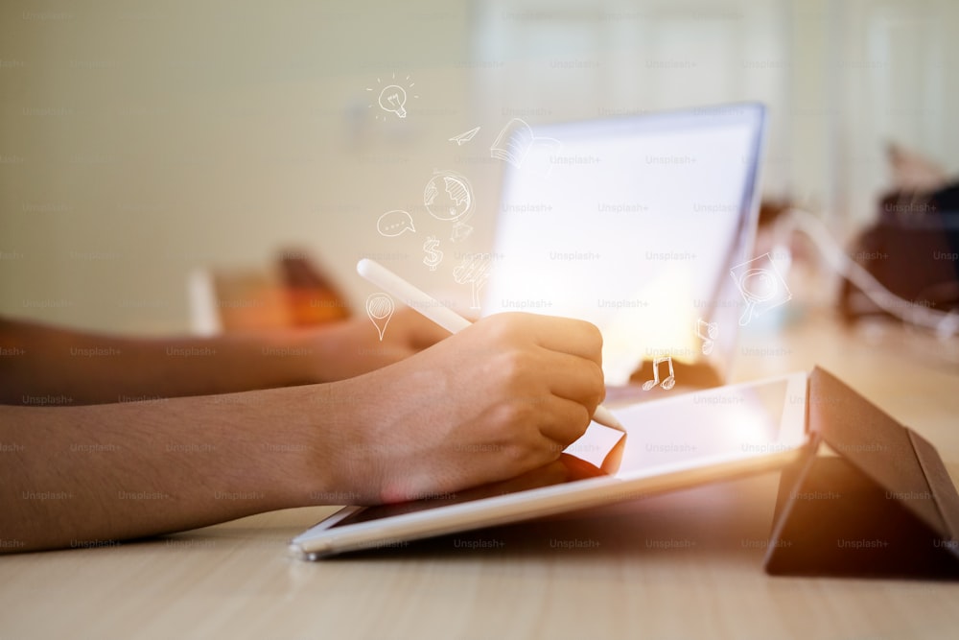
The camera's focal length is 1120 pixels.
Q1. Length of the straight line joining the white stylus seen at [441, 314] and the digital tablet seen at [600, 467]?
A1. 0.100 metres

Q2. What's the minimum gripper opening that fits around the white stylus?
A2. 0.008 metres

Q3. How far from the camera would you say the white stylus is?
A3. 0.502 metres

Q4. The digital tablet is how far from the camera?
A4. 0.461 metres

